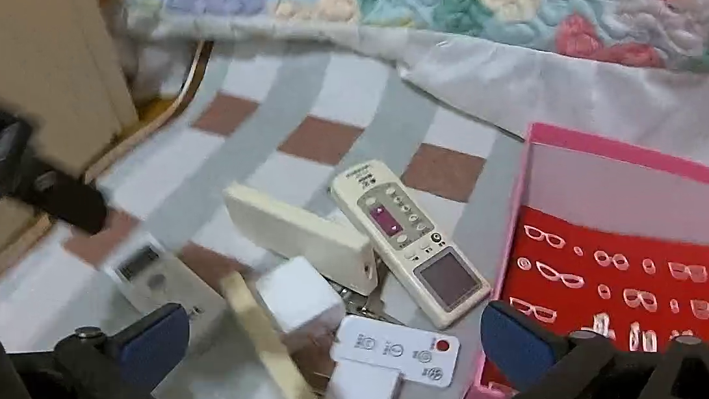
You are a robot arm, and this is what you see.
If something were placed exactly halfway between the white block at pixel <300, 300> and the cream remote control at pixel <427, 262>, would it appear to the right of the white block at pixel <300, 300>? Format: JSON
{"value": "yes"}
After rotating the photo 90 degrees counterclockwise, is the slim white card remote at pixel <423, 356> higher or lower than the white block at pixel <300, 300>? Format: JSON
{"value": "higher"}
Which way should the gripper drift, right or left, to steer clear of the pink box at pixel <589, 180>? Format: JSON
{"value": "left"}
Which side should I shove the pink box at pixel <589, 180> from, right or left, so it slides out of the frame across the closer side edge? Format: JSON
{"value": "left"}
